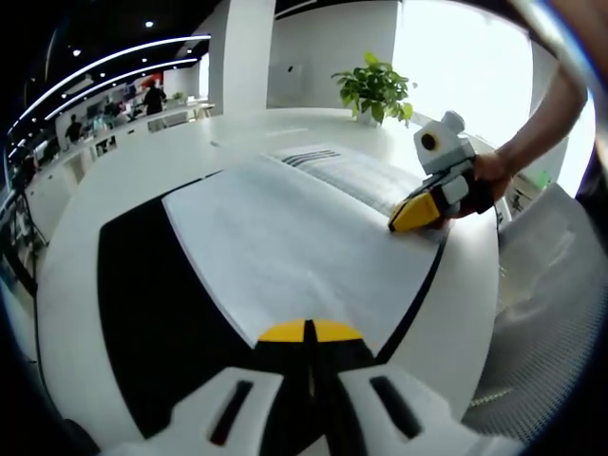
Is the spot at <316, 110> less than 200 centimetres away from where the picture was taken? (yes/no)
yes

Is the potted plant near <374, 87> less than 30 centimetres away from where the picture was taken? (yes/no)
no

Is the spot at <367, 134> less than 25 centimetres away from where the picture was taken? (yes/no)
no

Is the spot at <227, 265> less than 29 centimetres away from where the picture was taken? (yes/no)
yes

